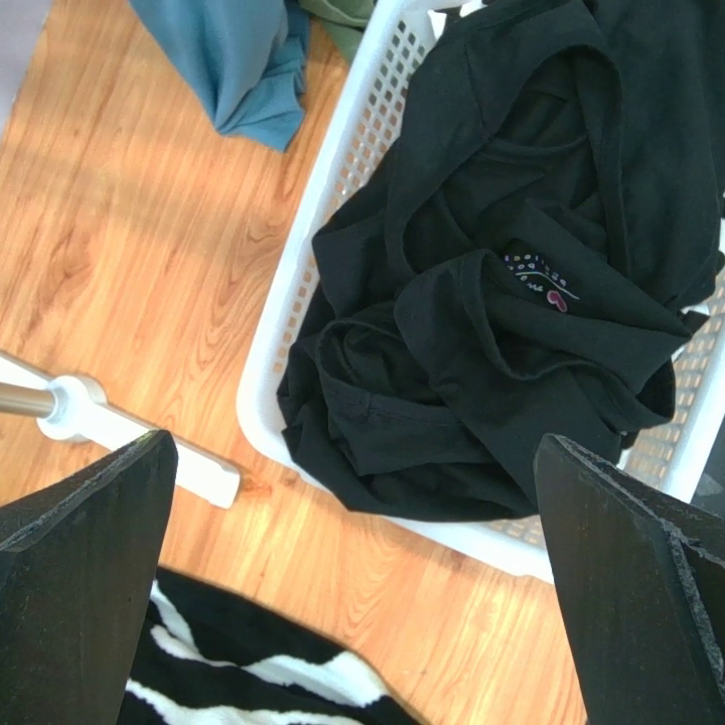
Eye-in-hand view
The side of the gripper that the white basket at [674, 446] is on is the right.
Along the gripper's pointing direction, the white basket at [674, 446] lies ahead of the fingertips by 10.7 cm.
